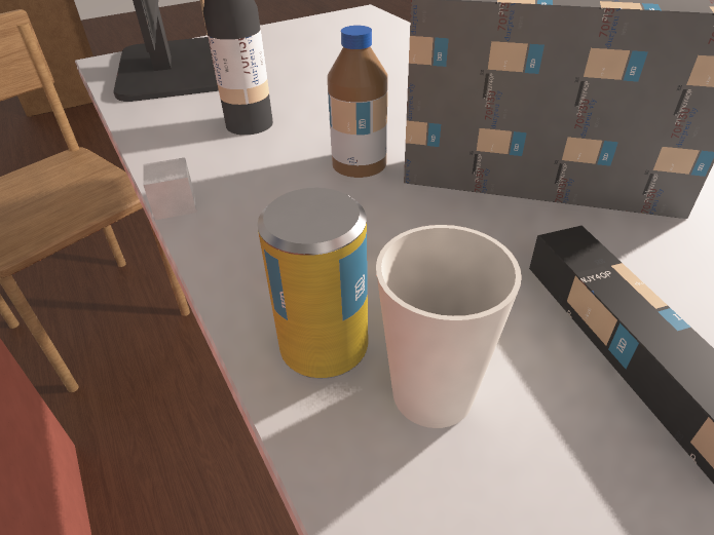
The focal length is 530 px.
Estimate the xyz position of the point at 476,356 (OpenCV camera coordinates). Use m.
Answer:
(0.065, 0.049, 0.291)

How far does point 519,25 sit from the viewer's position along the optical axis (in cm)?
43.8

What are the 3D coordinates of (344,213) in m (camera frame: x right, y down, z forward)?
(-0.007, -0.033, 0.320)

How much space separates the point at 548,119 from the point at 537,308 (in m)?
0.180

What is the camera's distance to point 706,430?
0.310 meters

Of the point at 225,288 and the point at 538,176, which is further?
the point at 538,176

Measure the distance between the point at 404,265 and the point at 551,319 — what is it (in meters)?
0.158

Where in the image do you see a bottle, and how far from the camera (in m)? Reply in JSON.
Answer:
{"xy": [358, 106], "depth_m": 0.525}

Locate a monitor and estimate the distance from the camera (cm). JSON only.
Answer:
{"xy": [163, 69], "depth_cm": 80.3}

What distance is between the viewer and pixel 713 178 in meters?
0.562

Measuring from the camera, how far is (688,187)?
1.602 feet

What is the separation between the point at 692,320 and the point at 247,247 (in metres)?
0.376

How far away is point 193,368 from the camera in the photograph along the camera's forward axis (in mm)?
1549

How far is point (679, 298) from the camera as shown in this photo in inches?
16.92

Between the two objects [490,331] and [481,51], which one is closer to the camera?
[490,331]

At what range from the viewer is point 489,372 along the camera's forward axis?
0.379 m

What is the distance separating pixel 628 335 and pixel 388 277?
6.81 inches

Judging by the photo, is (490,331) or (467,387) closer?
(490,331)

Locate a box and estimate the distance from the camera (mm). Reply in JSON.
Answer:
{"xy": [660, 356], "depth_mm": 338}

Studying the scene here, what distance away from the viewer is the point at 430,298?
1.146 feet
